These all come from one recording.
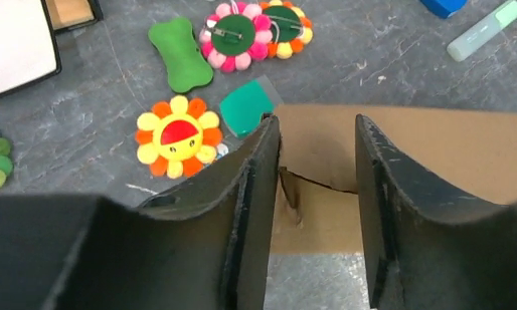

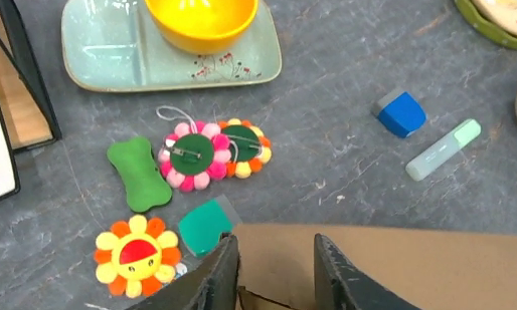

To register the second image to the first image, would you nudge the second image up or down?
up
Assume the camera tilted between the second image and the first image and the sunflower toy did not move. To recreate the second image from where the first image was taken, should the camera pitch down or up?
up
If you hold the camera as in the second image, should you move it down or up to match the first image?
down
